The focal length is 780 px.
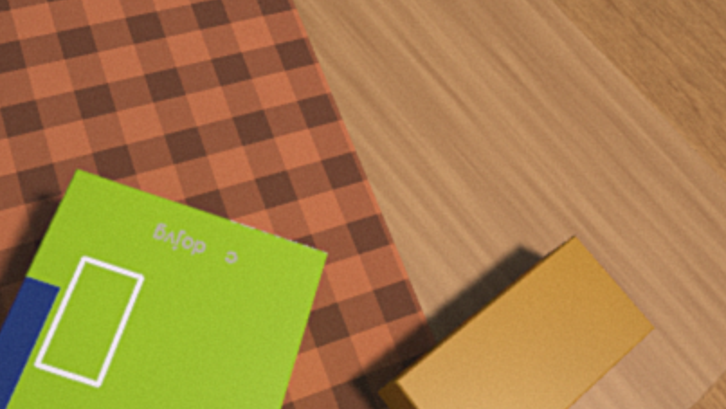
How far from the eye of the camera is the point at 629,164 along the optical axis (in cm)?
40.0

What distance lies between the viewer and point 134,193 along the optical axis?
28.9 centimetres

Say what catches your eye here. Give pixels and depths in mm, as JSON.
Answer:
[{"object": "box", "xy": [150, 341], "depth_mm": 271}]

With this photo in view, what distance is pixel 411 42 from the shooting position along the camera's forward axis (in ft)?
1.310

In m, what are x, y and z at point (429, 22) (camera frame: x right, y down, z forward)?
(0.035, -0.095, 0.406)

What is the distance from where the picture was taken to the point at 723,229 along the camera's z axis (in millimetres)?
398

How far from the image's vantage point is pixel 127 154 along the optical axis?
1.126 feet

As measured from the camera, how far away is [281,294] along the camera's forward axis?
287mm

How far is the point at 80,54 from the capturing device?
0.356m

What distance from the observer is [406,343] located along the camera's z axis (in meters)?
0.341

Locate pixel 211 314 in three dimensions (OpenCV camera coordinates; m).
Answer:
(-0.055, 0.040, 0.279)
